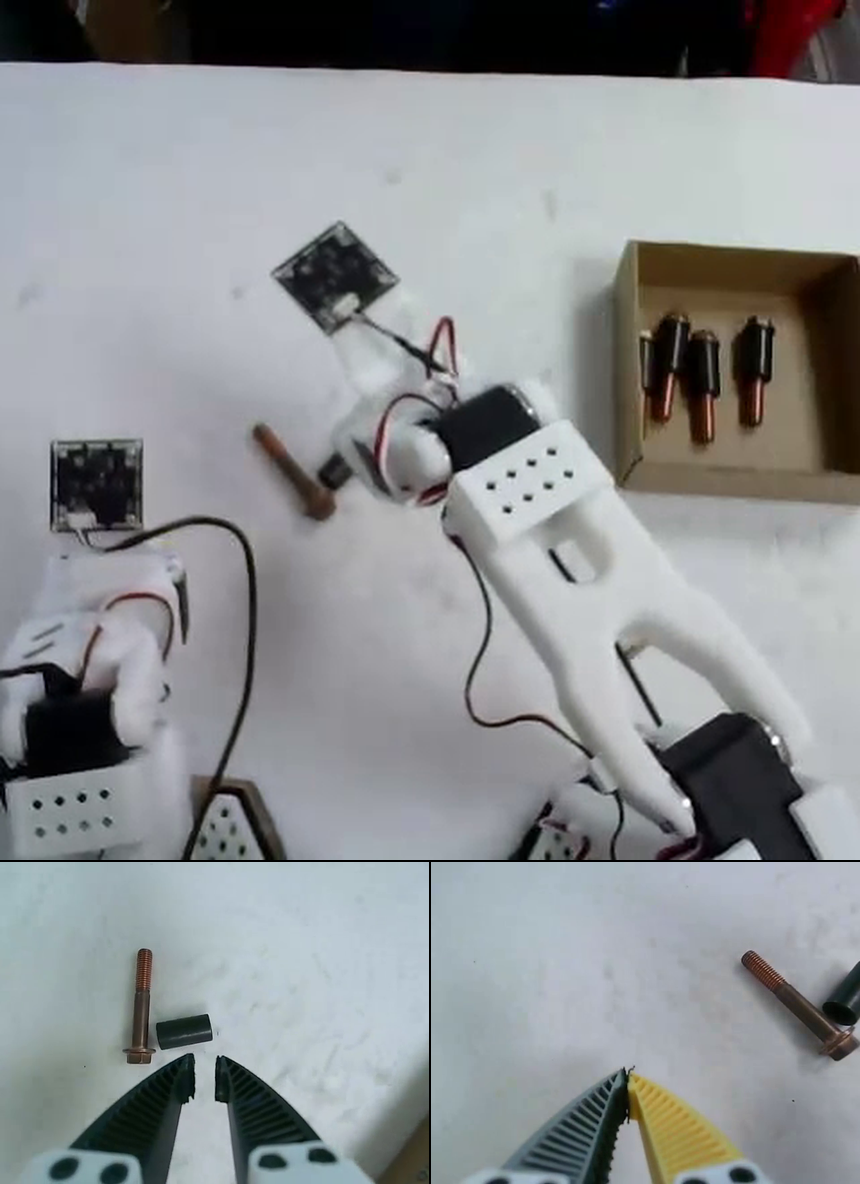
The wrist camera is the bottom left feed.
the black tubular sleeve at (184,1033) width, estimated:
18 mm.
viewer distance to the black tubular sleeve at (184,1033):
190 mm.
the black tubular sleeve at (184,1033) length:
35 mm.
